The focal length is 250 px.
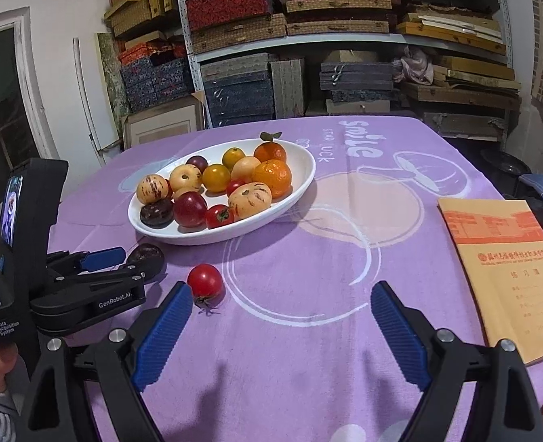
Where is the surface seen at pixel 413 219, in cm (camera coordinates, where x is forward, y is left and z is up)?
(24.3, -15.7, 0.1)

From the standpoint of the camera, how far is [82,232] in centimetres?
33.6

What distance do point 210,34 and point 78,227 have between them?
123.0 cm

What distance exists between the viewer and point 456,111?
3.184ft

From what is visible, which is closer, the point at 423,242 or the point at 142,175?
the point at 423,242

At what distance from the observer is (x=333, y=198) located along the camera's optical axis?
0.30m

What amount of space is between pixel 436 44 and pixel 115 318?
5.173ft

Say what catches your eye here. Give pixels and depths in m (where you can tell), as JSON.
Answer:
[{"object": "orange notebook", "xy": [507, 268]}, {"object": "tomato", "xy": [204, 280], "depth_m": 0.190}]

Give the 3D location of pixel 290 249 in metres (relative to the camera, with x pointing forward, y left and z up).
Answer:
(0.239, -0.018, -0.028)

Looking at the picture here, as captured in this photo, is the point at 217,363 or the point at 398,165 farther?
the point at 398,165

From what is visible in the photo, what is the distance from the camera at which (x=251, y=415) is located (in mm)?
121

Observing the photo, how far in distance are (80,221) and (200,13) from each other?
1193mm

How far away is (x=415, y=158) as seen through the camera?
364 mm

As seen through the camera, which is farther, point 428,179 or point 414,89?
point 414,89

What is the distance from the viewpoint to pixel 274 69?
3.846ft

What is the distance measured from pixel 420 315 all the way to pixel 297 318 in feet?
0.37

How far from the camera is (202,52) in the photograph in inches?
44.37

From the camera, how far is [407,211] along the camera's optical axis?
0.838 ft
